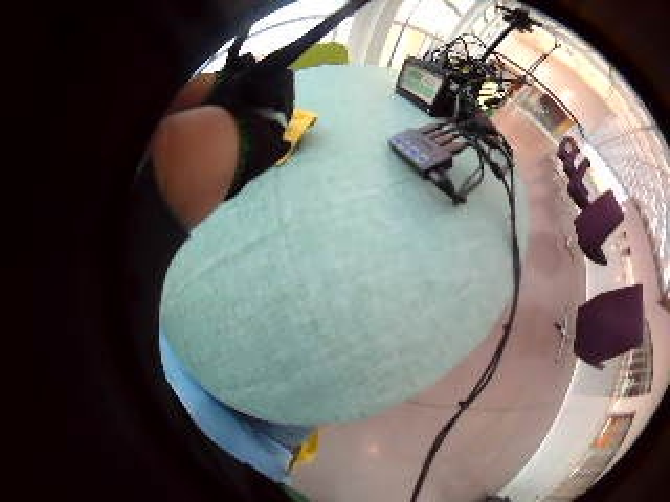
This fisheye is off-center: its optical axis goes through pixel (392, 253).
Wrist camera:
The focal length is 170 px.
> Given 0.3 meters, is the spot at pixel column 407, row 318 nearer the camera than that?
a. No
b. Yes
b
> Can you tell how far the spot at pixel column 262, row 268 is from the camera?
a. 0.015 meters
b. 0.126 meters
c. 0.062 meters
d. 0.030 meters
b
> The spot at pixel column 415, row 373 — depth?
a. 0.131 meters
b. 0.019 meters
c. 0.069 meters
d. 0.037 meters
a
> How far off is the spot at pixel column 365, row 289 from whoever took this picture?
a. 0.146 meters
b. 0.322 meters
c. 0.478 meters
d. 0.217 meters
a
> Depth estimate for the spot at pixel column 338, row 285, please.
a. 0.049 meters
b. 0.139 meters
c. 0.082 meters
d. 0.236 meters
b
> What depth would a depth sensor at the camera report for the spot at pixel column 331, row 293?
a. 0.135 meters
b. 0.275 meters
a
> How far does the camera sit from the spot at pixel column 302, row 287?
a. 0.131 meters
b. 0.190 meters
a
